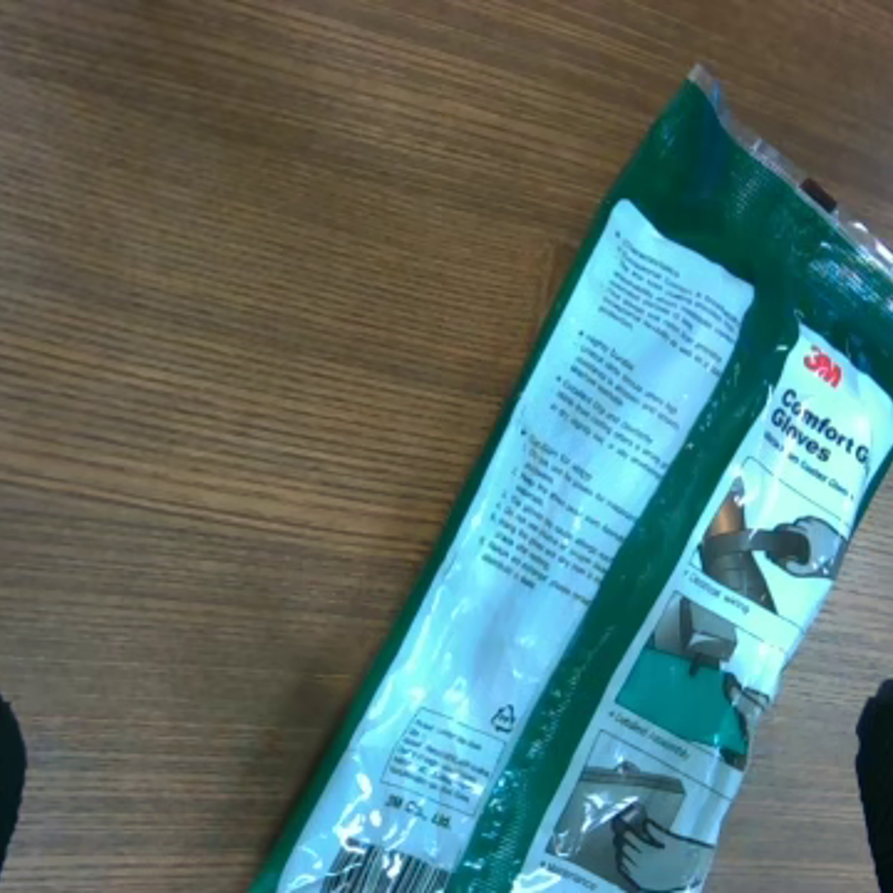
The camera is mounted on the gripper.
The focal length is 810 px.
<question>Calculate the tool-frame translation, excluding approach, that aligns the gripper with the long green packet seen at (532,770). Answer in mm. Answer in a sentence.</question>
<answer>Move the gripper 26 mm to the right and 109 mm down.</answer>
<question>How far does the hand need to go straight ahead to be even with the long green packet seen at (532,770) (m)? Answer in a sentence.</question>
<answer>Along the gripper's pointing direction, the long green packet seen at (532,770) lies ahead of the fingertips by 0.093 m.</answer>
